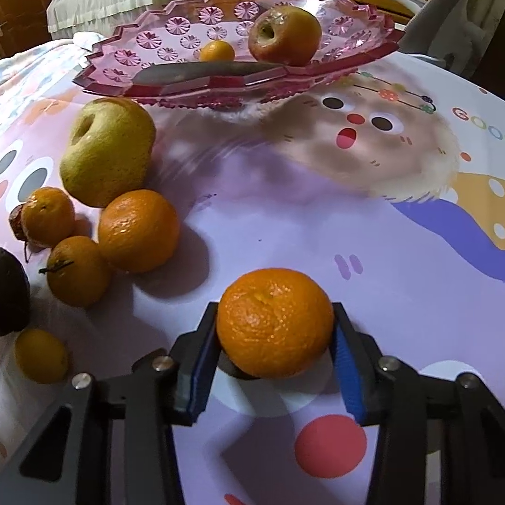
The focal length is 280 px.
Input: If I flick the bowl at pixel 359,33 sideways toward whichever left-or-right border of the image is closest, does it go right or left?
A) right
B) left
Output: A) right
Input: Suppose a radar at the camera lens pinged once. Would the echo off the yellow fruit at pixel 105,158 arrive after the echo off the glossy red apple?
A) no
B) yes
Output: A) no
Input: If a cover slid in from the right edge of the image, would the glossy red apple be hidden before or after the yellow fruit at pixel 105,158?
A) before
B) after
Output: A) before
Input: If a fog effect that thickens with distance were added to this image, which of the orange at pixel 274,317 or the glossy red apple would stay more clearly visible?
A) the orange
B) the glossy red apple
Output: A) the orange
Input: In pixel coordinates, is x of the yellow fruit at pixel 105,158 minus x of the orange at pixel 274,317 negative or positive?
A) negative
B) positive
Output: A) negative
Input: With image rows numbered from the top starting at zero, is the row number of the orange at pixel 274,317 larger than that of the glossy red apple?
A) yes
B) no
Output: A) yes
